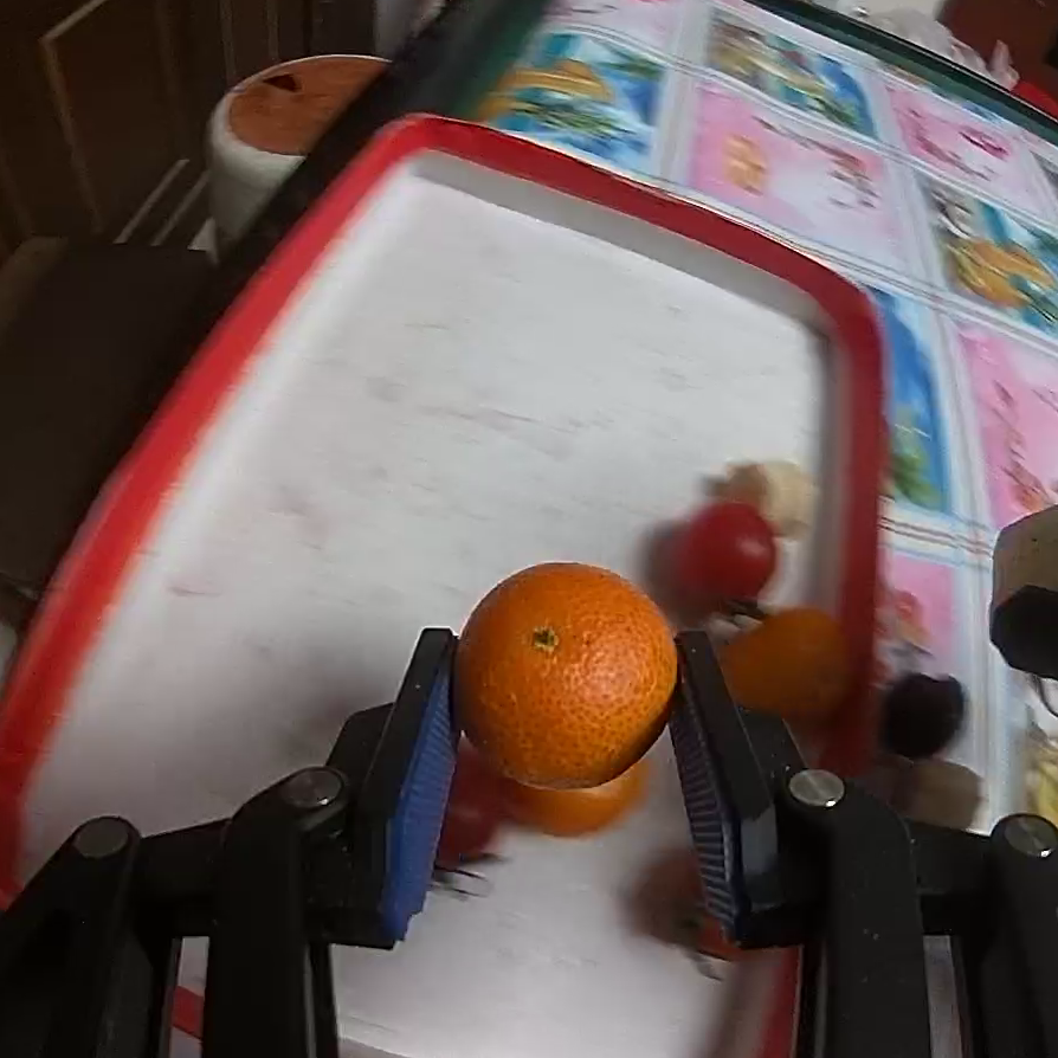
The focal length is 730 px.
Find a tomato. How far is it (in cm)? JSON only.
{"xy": [727, 544], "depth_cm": 19.3}
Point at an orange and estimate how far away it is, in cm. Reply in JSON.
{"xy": [562, 662], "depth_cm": 10.0}
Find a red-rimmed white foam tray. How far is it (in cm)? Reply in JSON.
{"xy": [503, 357], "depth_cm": 24.0}
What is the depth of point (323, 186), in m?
0.296
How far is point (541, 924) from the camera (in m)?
0.153
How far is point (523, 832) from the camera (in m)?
0.165
